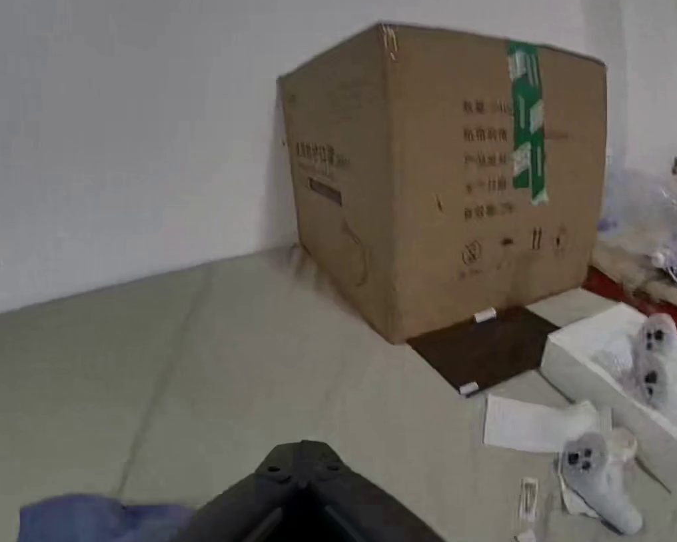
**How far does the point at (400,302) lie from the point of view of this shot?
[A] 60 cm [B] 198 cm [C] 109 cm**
[A] 60 cm

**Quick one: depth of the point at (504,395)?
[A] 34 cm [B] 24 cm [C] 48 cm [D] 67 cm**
[C] 48 cm

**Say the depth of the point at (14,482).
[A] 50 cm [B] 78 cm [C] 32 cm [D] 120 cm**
[C] 32 cm

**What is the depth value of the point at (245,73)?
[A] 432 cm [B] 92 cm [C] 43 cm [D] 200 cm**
[B] 92 cm

